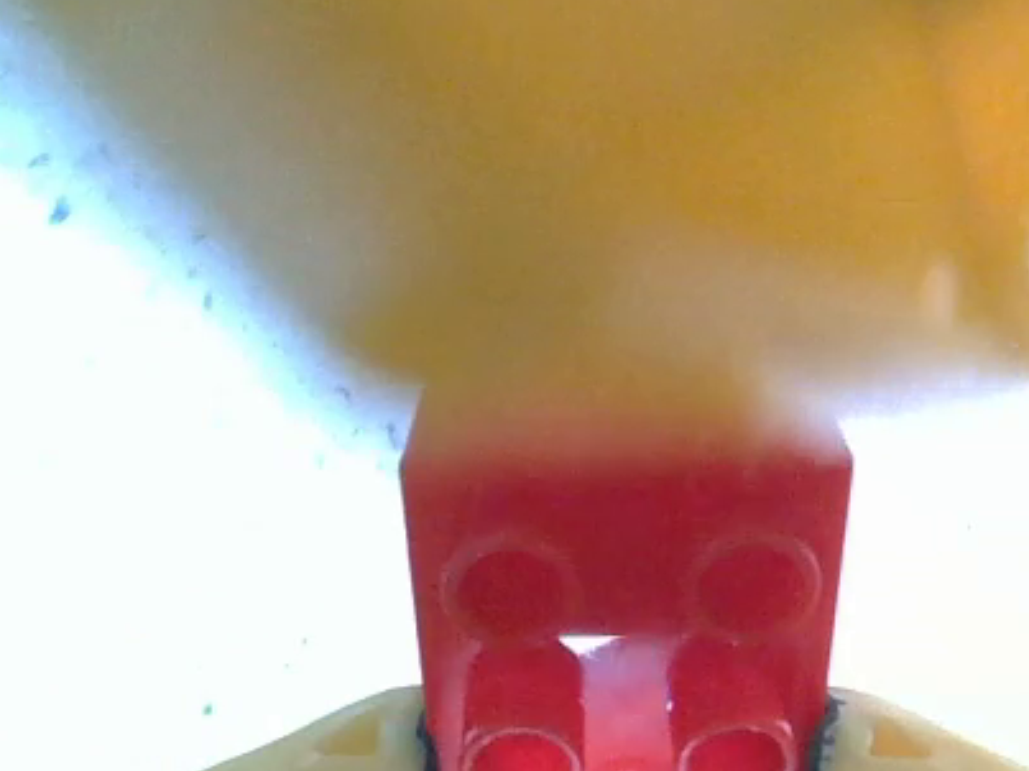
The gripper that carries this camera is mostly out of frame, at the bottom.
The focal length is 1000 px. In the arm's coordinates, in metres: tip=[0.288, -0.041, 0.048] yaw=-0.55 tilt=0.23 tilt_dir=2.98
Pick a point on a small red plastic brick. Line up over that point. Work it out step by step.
Small red plastic brick: pixel (624, 603)
Spot straight below the gripper: (623, 751)
Offset right in the picture ~ 0.001 m
Offset up in the picture ~ 0.024 m
Picture right, in the arm's axes = (cos(yaw), sin(yaw)) = (cos(-0.55), sin(-0.55)) = (0.853, -0.523)
Picture up, in the arm's axes = (-sin(yaw), cos(yaw)) = (0.523, 0.853)
Move = offset right * picture right + offset up * picture up = 0.001 * (0.853, -0.523) + 0.024 * (0.523, 0.853) = (0.013, 0.020) m
Goal = tip + move = (0.288, -0.041) + (0.013, 0.020) = (0.301, -0.021) m
Distance to move = sqrt(0.013**2 + 0.020**2) = 0.024 m
Lined up already (within 0.02 m)? 0.024 >= 0.02, so no
